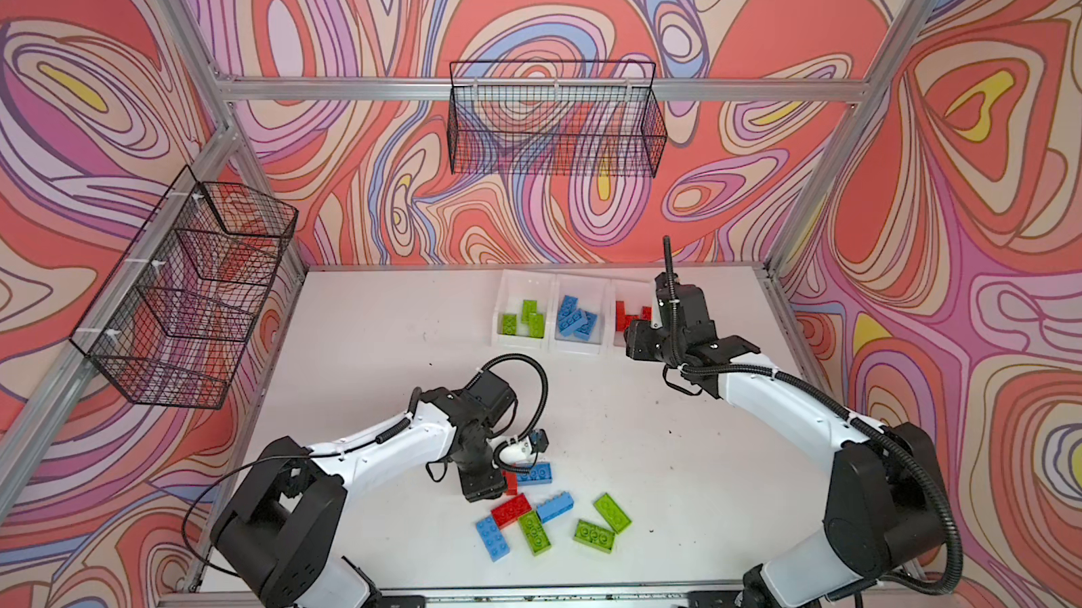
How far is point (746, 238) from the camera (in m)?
1.242
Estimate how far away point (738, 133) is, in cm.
103.2
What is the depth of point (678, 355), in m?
0.670
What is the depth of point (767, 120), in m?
1.011
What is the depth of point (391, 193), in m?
1.125
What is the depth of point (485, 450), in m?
0.741
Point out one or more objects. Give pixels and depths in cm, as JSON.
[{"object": "green lego", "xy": [536, 322], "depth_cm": 111.2}, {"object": "green lego", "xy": [532, 317], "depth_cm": 111.8}]
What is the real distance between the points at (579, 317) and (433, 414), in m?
0.524
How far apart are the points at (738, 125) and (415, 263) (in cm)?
79.8
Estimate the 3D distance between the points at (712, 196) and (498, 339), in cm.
59.9
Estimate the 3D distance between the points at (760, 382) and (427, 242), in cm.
86.5
